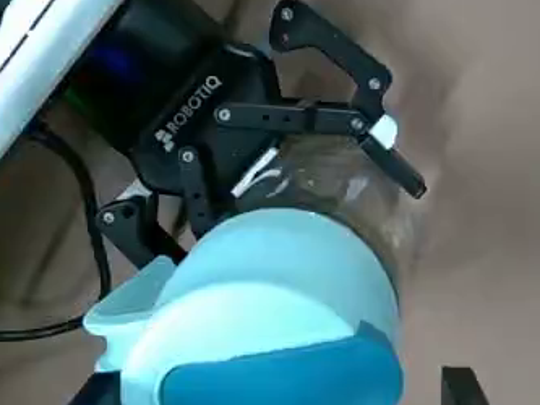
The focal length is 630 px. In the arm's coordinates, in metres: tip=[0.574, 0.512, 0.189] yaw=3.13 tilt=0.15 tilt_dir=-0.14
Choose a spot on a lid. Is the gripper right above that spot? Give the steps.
Lid: pixel (255, 362)
Spot straight below the gripper: (288, 382)
Offset right in the picture ≈ -0.002 m
Offset up in the picture ≈ 0.015 m
Picture right, in the arm's axes = (cos(yaw), sin(yaw)) = (cos(3.13), sin(3.13)) = (-1.000, 0.012)
Picture up, in the arm's axes = (-sin(yaw), cos(yaw)) = (-0.012, -1.000)
Move = offset right * picture right + offset up * picture up = -0.002 * (-1.000, 0.012) + 0.015 * (-0.012, -1.000) = (0.002, -0.015) m
Target = tip + move = (0.574, 0.512) + (0.002, -0.015) = (0.576, 0.497) m
Distance to move = sqrt(0.002^2 + (-0.015)^2) = 0.015 m
Lined up (within 0.02 m)? 0.015 < 0.02, so yes
